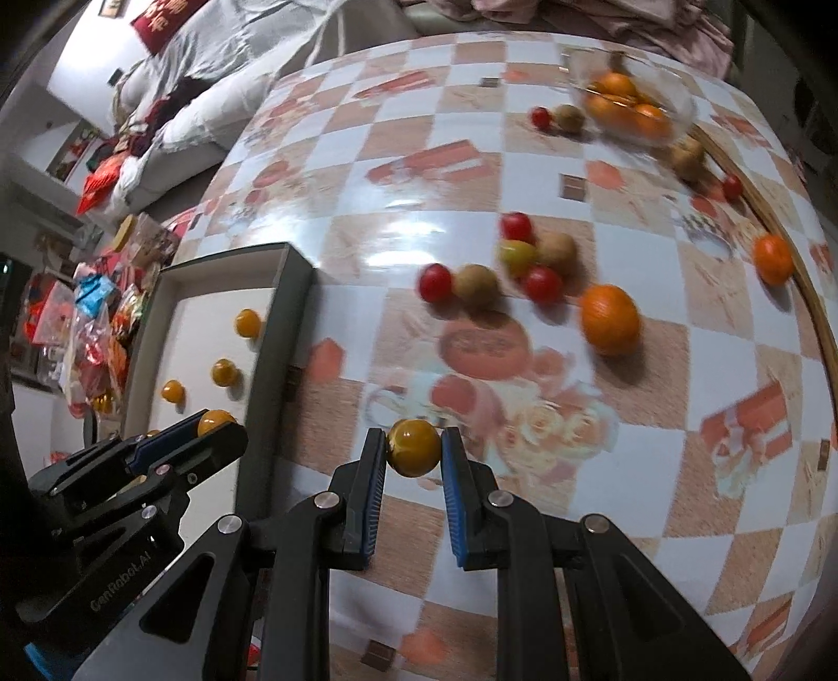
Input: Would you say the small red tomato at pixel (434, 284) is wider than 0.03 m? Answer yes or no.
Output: No
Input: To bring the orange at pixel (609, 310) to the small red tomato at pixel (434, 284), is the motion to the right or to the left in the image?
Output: Left
